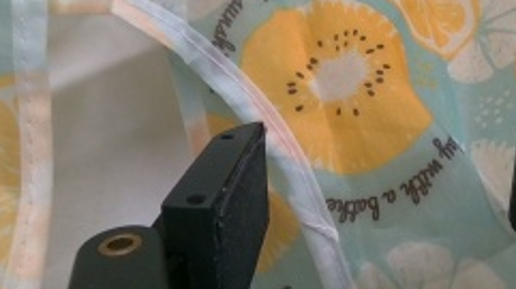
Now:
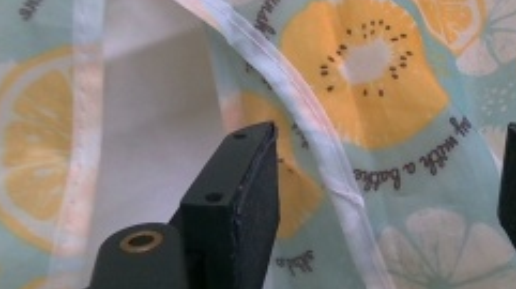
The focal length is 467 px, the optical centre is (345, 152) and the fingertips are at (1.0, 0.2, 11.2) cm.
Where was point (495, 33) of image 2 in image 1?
[490, 34]
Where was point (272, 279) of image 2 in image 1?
out of view
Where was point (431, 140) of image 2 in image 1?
[412, 164]
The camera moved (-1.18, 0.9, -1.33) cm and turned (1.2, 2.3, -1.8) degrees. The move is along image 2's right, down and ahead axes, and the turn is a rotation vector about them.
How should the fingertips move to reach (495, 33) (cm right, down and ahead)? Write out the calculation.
In image 1: (490, 34)
Lens distortion: small
Corrected for the turn = (490, 34) rotated by (-1.2, -2.3, 1.8) degrees = (472, 50)
Parallax in x = 472 - 495 = -23 px
Pixels from centre = 472 - 345 = 127 px
Depth = (focal length · move right - pixels from centre · move ahead) / parallax = (467 · (-1.18) - 127 · (-1.33)) / (-23) = (-551.06 - (-168.91)) / (-23) = -382.15 / (-23) = 16.6 cm
Right of the camera = (x - centre x) · depth / focal length = (495 - 345) · 16.6 / 467 = 5.3 cm
Down from the camera = (y - centre y) · depth / focal length = (33 - 152) · 16.6 / 467 = -4.2 cm
From the fingertips = (right, down, depth) - fingertips = (5.3, -4.2, 16.6) - (1.0, 0.2, 11.2) = (4.3, -4.4, 5.4) cm
Would closing now pinch that exact spot? no
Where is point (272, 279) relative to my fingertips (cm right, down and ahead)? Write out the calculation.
In image 1: out of view, so can't triangulate
Depth by eye ≈ 14.7 cm
Right of the camera = (x - centre x) · depth / focal length = (272 - 345) · 14.7 / 467 = -2.3 cm
Down from the camera = (y - centre y) · depth / focal length = (279 - 152) · 14.7 / 467 = 4.0 cm
From the fingertips = (right, down, depth) - fingertips = (-2.3, 4.0, 14.7) - (1.0, 0.2, 11.2) = (-3.3, 3.8, 3.5) cm
Would closing now pinch that exact spot? no
